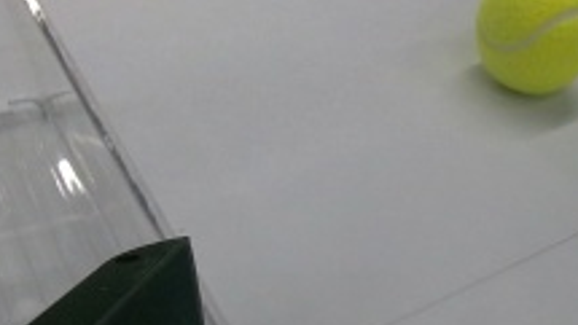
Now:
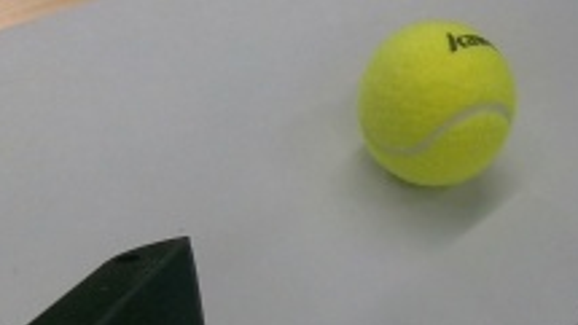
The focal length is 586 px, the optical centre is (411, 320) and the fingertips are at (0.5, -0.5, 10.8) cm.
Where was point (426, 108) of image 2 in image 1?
[536, 6]
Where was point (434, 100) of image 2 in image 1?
[544, 1]
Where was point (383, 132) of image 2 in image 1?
[497, 31]
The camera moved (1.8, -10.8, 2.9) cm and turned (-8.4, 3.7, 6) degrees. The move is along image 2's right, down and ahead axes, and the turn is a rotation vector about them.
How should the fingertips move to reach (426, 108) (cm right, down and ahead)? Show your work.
Match in image 1: (536, 6)
Lens distortion: small
Without the rotation = (536, 6) rotated by (8.4, -3.7, -6) degrees = (466, -122)
Parallax in y = -122 - 108 = -230 px
Pixels from centre = -122 - 320 = -442 px
Depth = (focal length × move down - pixels from centre × move ahead) / parallax = (586 × (-10.8) - (-442) × 2.9) / (-230) = (-6328.8 - (-1281.8)) / (-230) = -5047 / (-230) = 21.9 cm
Right of the camera = (x - centre x) × depth / focal length = (426 - 411) × 21.9 / 586 = 0.6 cm
Down from the camera = (y - centre y) × depth / focal length = (108 - 320) × 21.9 / 586 = -7.9 cm
From the fingertips = (right, down, depth) - fingertips = (0.6, -7.9, 21.9) - (0.5, -0.5, 10.8) = (0.1, -7.4, 11.1) cm
Between the fingers? no
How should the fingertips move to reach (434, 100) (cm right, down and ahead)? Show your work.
Match in image 1: (544, 1)
Lens distortion: small
Without the rotation = (544, 1) rotated by (8.4, -3.7, -6) degrees = (474, -128)
Parallax in y = -128 - 100 = -228 px
Pixels from centre = -128 - 320 = -448 px
Depth = (focal length × move down - pixels from centre × move ahead) / parallax = (586 × (-10.8) - (-448) × 2.9) / (-228) = (-6328.8 - (-1299.2)) / (-228) = -5029.6 / (-228) = 22.1 cm
Right of the camera = (x - centre x) × depth / focal length = (434 - 411) × 22.1 / 586 = 0.9 cm
Down from the camera = (y - centre y) × depth / focal length = (100 - 320) × 22.1 / 586 = -8.3 cm
From the fingertips = (right, down, depth) - fingertips = (0.9, -8.3, 22.1) - (0.5, -0.5, 10.8) = (0.4, -7.8, 11.3) cm
Between the fingers? no
